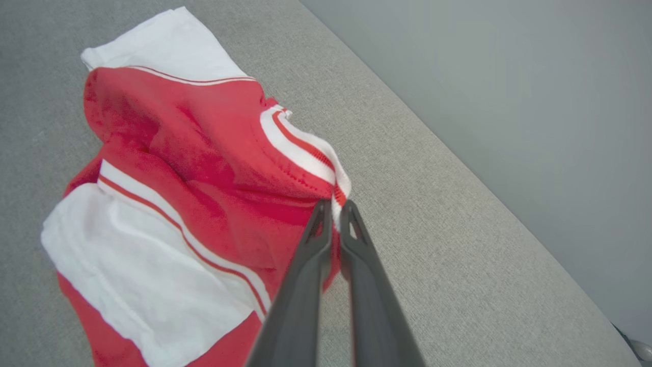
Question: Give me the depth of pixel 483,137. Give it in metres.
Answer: 0.456 metres

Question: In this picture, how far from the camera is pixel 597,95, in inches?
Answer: 11.8 inches

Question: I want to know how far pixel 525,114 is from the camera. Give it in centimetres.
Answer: 38.0 centimetres

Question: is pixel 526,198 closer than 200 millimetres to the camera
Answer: no

